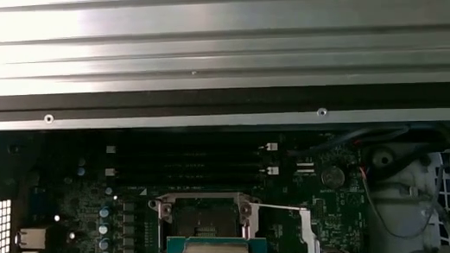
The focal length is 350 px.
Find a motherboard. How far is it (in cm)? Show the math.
Position in the image: (103, 183)
Edge pixels: (26, 213), (367, 230)
Span in the image = √((367 − 26)² + (230 − 213)²) = 341 px
Actual span ≈ 30.5 cm
Depth = focal length × actual span ÷ span in the image = 350 × 30.5 ÷ 341 = 31.3 cm
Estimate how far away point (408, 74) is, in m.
0.332
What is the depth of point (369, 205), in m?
0.305
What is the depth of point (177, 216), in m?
0.310
